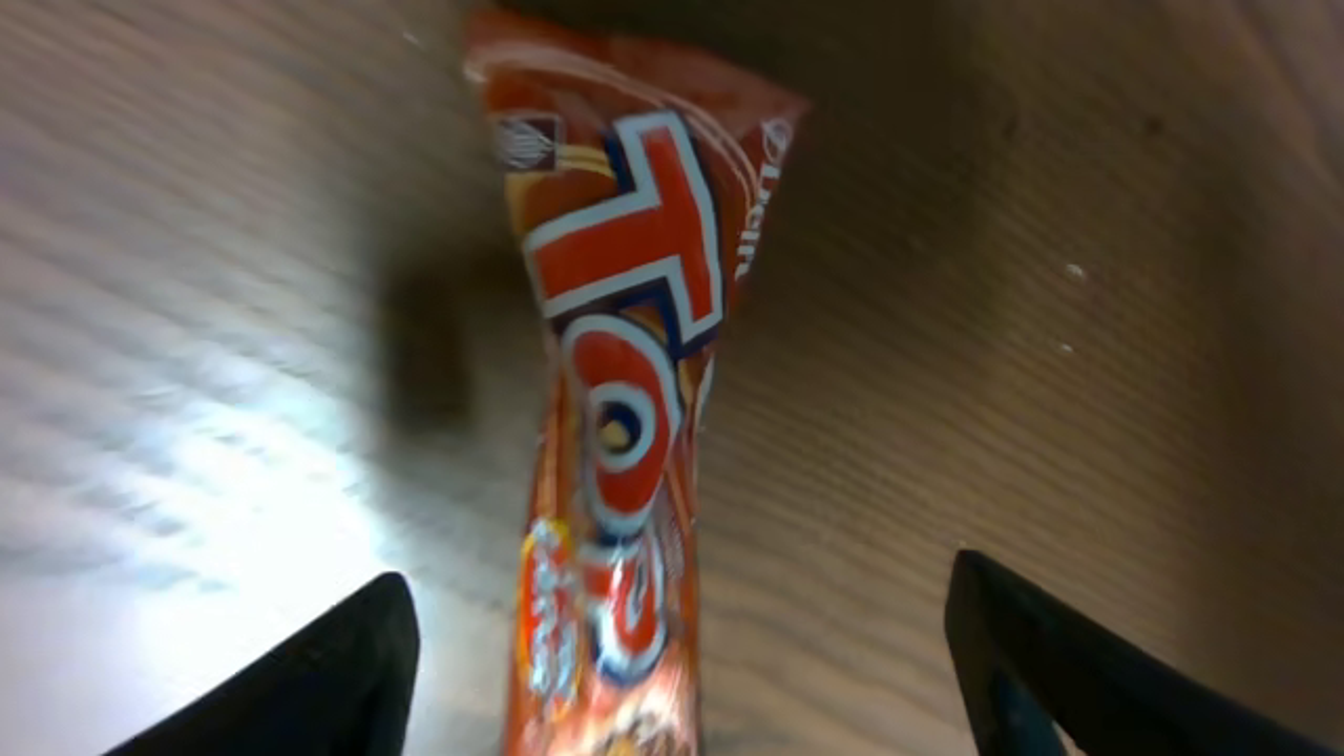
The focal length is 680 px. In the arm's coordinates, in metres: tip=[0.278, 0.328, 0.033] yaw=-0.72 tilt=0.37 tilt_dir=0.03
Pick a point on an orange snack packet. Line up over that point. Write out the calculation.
Orange snack packet: pixel (620, 421)
Going straight down, the gripper lands at: (642, 582)
Offset right in the image: about -0.005 m
Offset up in the image: about 0.028 m
Image right, in the arm's axes = (cos(yaw), sin(yaw)) = (cos(-0.72), sin(-0.72)) = (0.752, -0.659)
Image up, in the arm's axes = (-sin(yaw), cos(yaw)) = (0.659, 0.752)
Move = offset right * image right + offset up * image up = -0.005 * (0.752, -0.659) + 0.028 * (0.659, 0.752) = (0.015, 0.024) m
Goal = tip + move = (0.278, 0.328) + (0.015, 0.024) = (0.293, 0.352) m
Length of the move = sqrt(0.015^2 + 0.024^2) = 0.028 m
Already lined up (within 0.02 m)? 0.028 >= 0.02, so no
